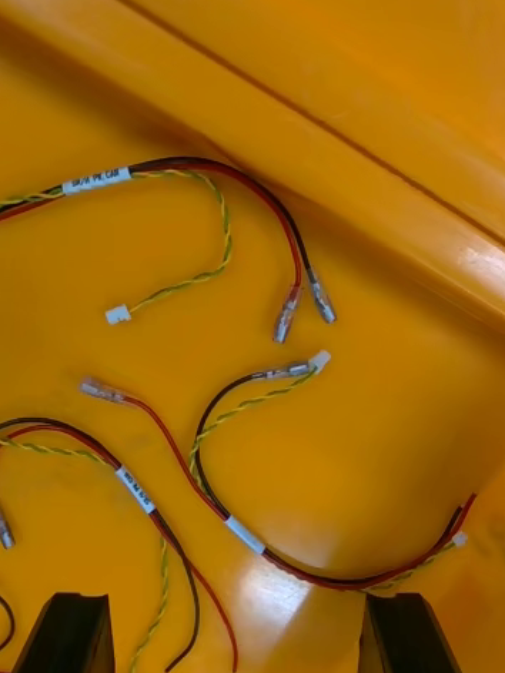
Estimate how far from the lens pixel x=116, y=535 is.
24.0 cm
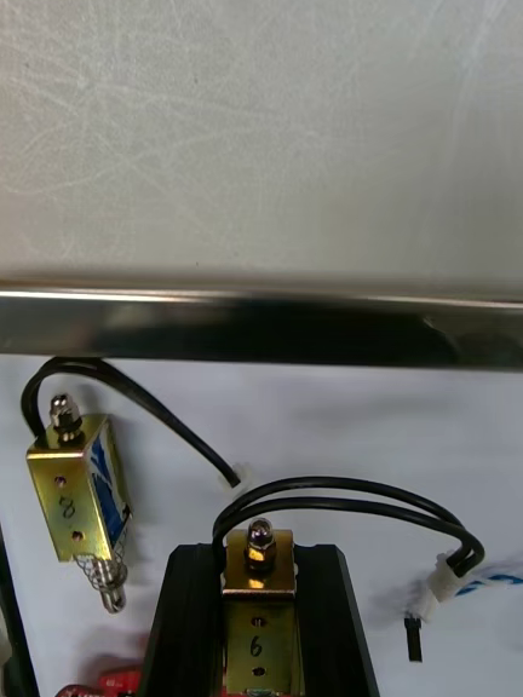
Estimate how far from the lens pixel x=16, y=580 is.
13.3 cm
